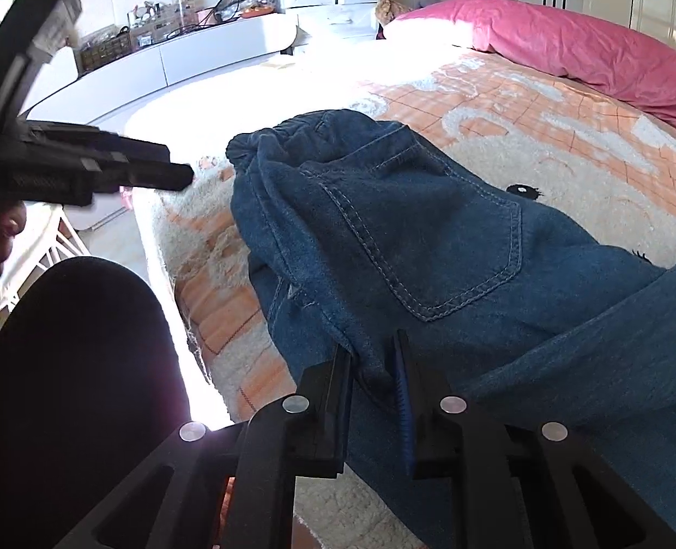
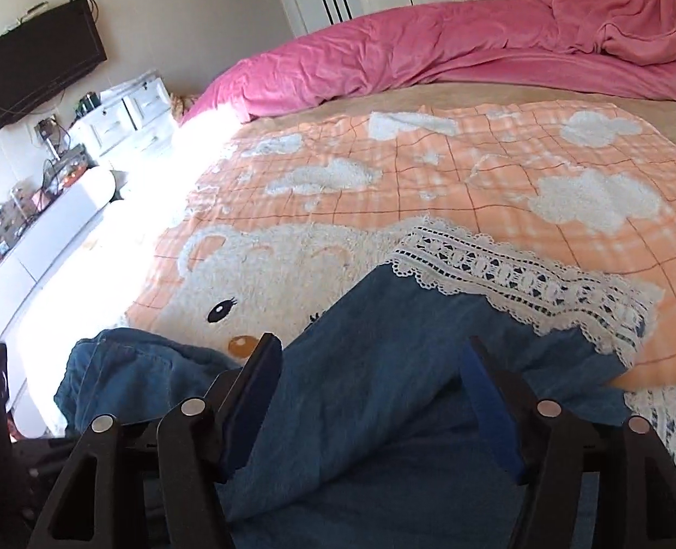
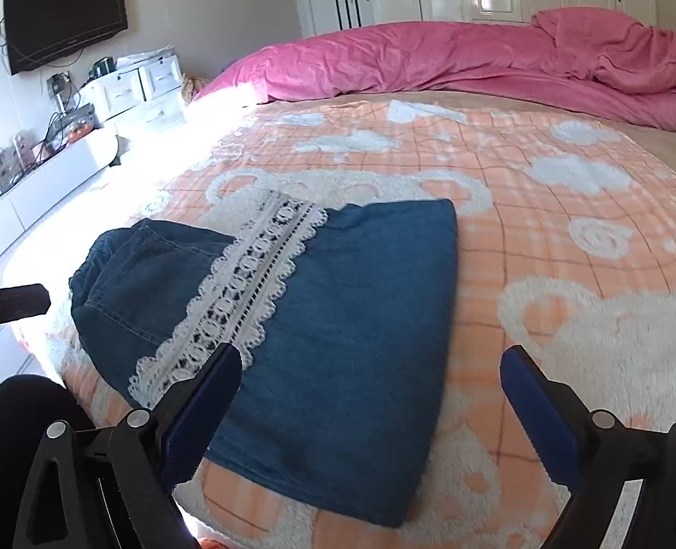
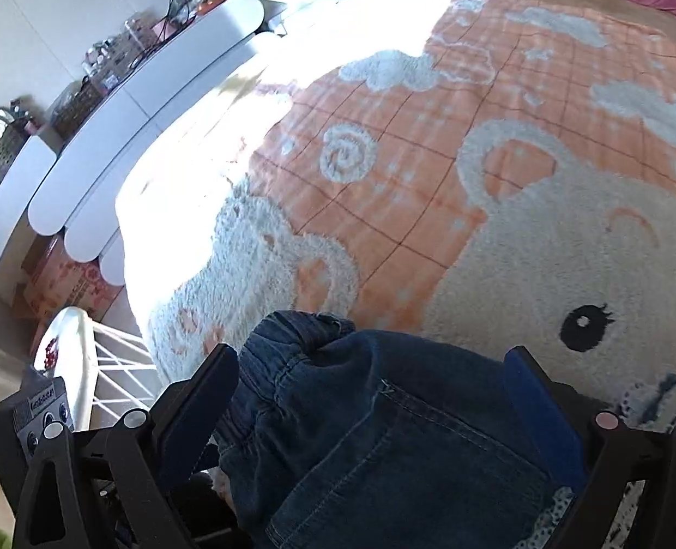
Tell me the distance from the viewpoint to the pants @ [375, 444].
13 cm
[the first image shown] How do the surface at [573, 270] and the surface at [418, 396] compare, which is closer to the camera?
the surface at [418, 396]
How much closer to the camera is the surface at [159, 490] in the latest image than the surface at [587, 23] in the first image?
42 cm
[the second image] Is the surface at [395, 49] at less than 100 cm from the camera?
yes
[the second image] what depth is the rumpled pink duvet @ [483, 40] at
53 cm
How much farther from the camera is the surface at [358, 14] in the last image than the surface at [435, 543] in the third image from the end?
35 cm
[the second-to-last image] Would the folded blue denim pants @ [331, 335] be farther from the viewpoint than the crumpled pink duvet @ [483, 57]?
no
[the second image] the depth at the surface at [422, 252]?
25 cm
